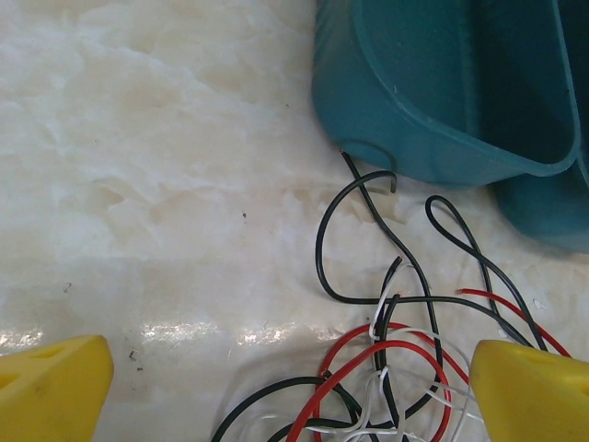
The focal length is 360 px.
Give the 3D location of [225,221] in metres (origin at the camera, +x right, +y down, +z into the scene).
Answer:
(-0.031, -0.001, 0.176)

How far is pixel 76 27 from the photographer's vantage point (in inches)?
6.58

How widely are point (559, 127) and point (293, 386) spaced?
0.716ft

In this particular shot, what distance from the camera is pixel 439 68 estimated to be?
10.92 inches

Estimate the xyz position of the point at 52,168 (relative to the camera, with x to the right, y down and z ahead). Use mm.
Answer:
(-97, -23, 148)

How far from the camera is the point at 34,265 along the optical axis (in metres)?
0.137

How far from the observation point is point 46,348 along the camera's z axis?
8.3 centimetres

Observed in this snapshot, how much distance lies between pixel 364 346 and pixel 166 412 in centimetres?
10.3

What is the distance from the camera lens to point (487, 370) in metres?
0.087

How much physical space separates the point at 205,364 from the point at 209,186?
0.268 ft

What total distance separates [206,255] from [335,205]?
3.09 inches

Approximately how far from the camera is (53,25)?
6.41 inches

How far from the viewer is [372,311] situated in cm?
20.1

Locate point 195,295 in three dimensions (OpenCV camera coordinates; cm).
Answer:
(-4.1, 3.2, 16.1)

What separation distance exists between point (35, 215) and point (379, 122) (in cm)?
15.3

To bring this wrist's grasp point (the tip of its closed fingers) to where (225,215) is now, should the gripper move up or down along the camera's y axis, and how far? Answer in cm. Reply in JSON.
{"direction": "up", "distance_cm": 3.9}

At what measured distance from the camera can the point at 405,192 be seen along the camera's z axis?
0.773 feet

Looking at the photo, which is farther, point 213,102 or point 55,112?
point 213,102

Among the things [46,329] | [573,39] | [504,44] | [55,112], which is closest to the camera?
[46,329]

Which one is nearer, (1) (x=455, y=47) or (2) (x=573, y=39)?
(1) (x=455, y=47)

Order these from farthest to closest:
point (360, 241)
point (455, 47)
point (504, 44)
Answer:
point (455, 47) > point (504, 44) > point (360, 241)

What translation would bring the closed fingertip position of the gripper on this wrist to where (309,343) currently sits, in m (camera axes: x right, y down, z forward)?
(0.010, 0.025, 0.086)

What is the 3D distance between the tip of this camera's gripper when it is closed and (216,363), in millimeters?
77

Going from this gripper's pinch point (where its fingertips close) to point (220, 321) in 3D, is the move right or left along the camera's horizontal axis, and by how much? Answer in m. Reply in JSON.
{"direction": "left", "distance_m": 0.031}

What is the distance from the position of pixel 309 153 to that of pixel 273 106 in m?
0.033

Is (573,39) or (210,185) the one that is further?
(573,39)

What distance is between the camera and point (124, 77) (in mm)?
171
